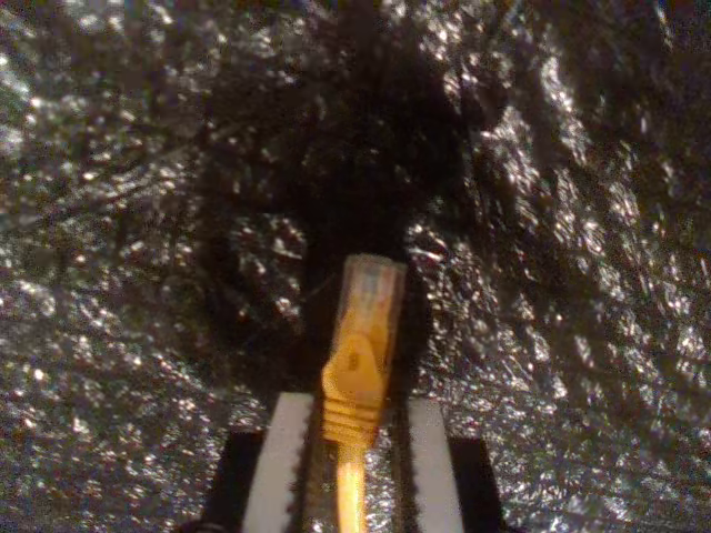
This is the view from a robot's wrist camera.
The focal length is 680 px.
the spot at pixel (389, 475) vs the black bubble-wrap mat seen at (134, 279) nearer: the black bubble-wrap mat seen at (134, 279)
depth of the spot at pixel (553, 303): 14.9 cm
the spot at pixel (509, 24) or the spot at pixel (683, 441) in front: the spot at pixel (509, 24)
